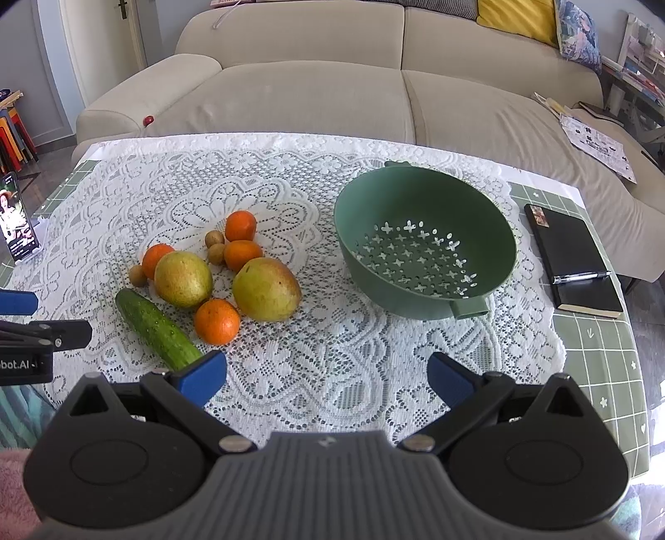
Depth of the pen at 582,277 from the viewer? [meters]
Roughly 0.337m
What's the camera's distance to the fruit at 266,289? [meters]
Roughly 0.286m
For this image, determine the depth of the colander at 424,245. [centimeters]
Roughly 38.9cm
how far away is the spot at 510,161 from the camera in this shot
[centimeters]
Roughly 57.6cm
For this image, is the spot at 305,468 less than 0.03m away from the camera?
No
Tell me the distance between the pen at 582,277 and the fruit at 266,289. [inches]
Roughly 16.7in
